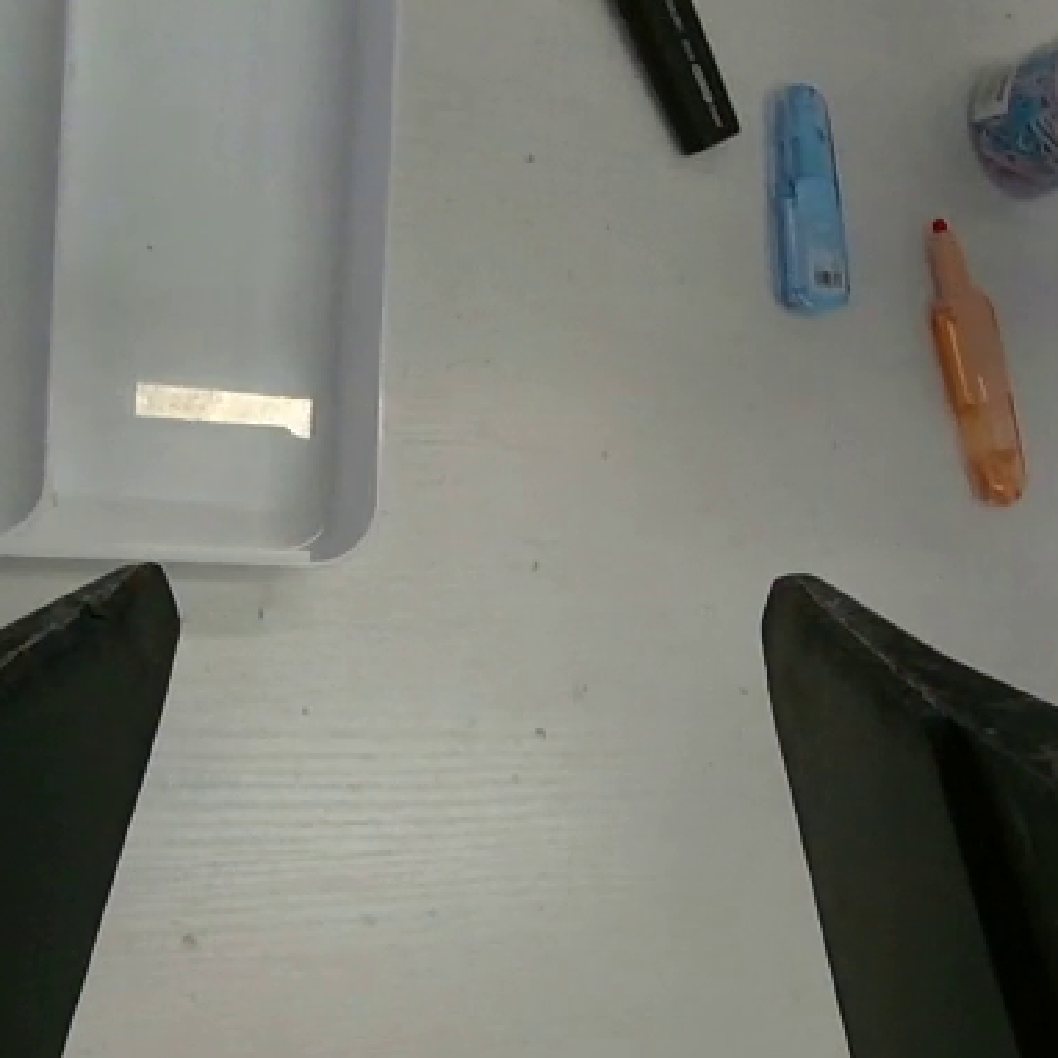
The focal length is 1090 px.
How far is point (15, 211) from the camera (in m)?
0.304
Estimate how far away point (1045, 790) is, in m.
0.075
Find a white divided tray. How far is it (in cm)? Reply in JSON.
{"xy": [15, 109], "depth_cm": 30.5}
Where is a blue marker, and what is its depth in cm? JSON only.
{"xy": [810, 247], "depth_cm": 39.9}
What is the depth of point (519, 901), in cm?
35.6
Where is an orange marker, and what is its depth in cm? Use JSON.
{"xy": [962, 322], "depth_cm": 42.9}
